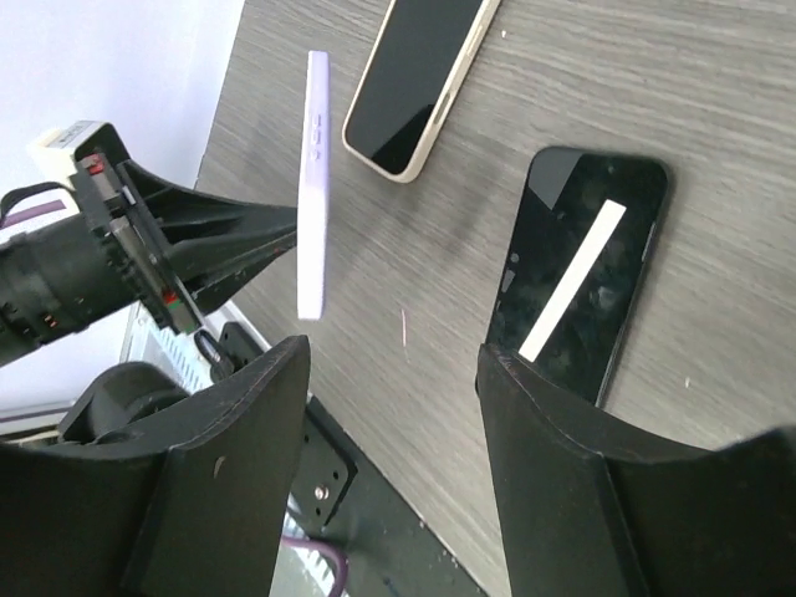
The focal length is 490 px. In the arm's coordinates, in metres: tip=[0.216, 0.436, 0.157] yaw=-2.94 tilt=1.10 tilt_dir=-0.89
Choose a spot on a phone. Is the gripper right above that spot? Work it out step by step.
Phone: pixel (427, 44)
Spot straight below the gripper: (566, 341)
Offset right in the image ≈ -0.079 m
Offset up in the image ≈ 0.177 m
Image right, in the arm's axes = (cos(yaw), sin(yaw)) = (cos(-2.94), sin(-2.94)) = (-0.980, -0.200)
Image up, in the arm's axes = (-sin(yaw), cos(yaw)) = (0.200, -0.980)
Move = offset right · image right + offset up · image up = -0.079 · (-0.980, -0.200) + 0.177 · (0.200, -0.980) = (0.113, -0.158) m
Goal = tip + move = (0.216, 0.436) + (0.113, -0.158) = (0.329, 0.278) m
Distance to move = √(0.113² + (-0.158)²) = 0.194 m
Lined up (within 0.02 m)? 0.194 ≥ 0.02, so no
